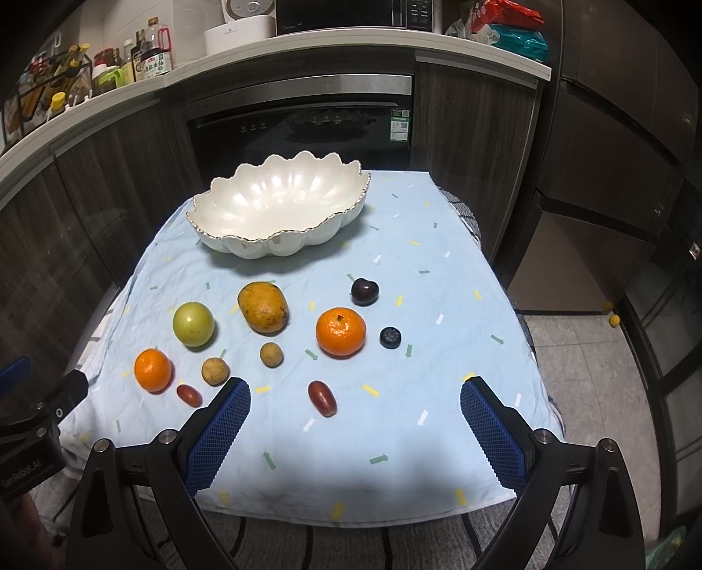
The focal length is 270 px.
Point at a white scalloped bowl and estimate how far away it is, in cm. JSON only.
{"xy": [279, 206], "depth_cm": 44.1}
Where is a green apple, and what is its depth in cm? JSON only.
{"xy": [193, 321], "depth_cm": 23.9}
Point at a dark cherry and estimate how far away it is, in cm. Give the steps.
Position in the image: (364, 291)
Endpoints: (351, 288), (377, 296)
Size in pixels = √((377 − 351)² + (296 − 288)²) = 27 px
Actual size ≈ 3.0 cm
Distance = focal length × actual size / size in pixels = 270 × 3.0 / 27 = 30.0 cm
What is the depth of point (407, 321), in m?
0.28
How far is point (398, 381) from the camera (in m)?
0.23
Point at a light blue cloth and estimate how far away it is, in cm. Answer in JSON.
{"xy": [408, 242], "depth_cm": 36.9}
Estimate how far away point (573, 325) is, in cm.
83.1
